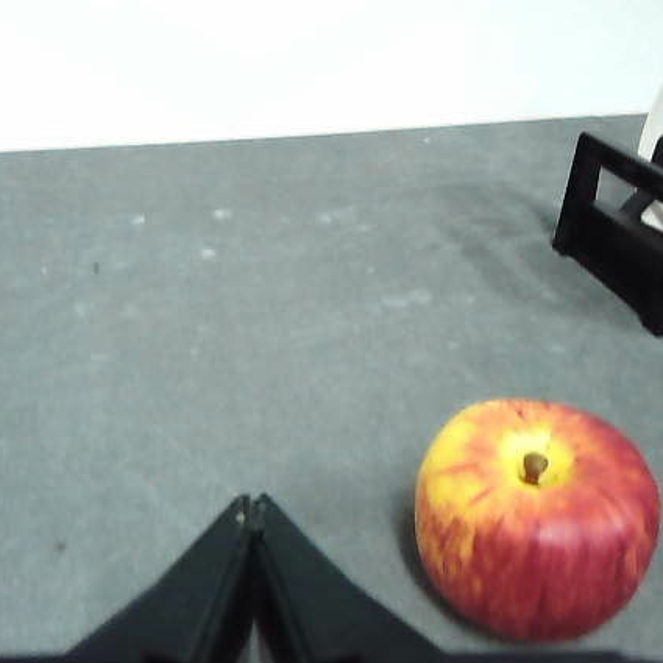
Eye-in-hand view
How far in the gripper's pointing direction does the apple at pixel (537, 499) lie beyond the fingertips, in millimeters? 76 millimeters more.
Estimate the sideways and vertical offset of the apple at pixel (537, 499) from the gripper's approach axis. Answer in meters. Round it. In the gripper's own frame, pointing the fingers straight at the apple at pixel (537, 499) calls for a shift of 0.08 meters to the right and 0.04 meters down.
